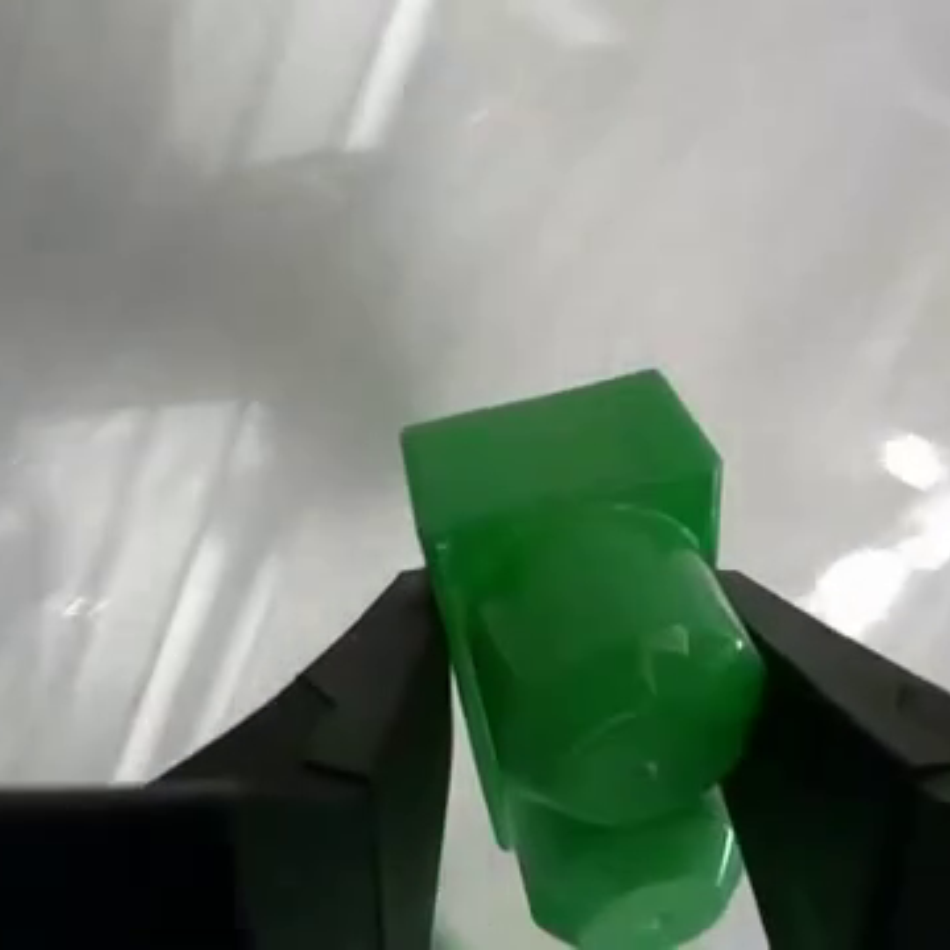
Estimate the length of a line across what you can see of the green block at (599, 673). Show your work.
Actual size ~ 3.0 cm
Edges: (463, 705), (751, 639)
Apparent size = sqrt((751 - 463)**2 + (705 - 639)**2) = 295 px
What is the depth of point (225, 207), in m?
0.13
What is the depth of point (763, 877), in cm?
8.3
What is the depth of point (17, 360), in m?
0.13
